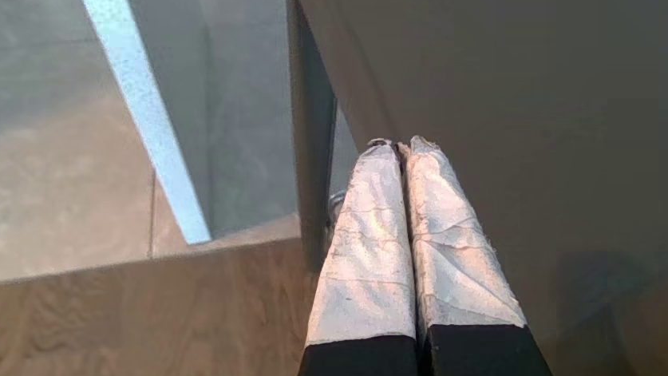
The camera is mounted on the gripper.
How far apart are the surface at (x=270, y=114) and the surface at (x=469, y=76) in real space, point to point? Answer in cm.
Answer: That's roughly 79.7 centimeters.
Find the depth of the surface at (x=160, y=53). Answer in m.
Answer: It's roughly 0.644 meters from the lens.
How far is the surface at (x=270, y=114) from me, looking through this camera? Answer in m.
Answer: The surface at (x=270, y=114) sits about 1.040 meters away.
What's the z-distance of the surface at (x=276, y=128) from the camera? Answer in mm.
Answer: Somewhere near 1017 millimeters.
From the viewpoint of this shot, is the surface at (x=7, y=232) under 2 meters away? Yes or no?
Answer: Yes.
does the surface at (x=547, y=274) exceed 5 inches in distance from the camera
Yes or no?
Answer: Yes.
